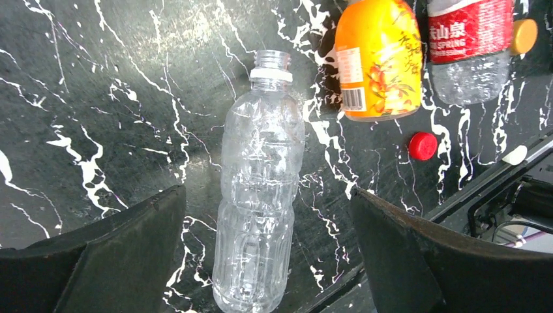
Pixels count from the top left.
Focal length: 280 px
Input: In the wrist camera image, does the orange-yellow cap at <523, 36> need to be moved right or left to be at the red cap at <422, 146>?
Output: Left.
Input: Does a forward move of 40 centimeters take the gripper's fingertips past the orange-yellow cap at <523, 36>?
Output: Yes.
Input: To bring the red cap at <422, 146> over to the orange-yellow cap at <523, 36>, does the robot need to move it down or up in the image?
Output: Up.
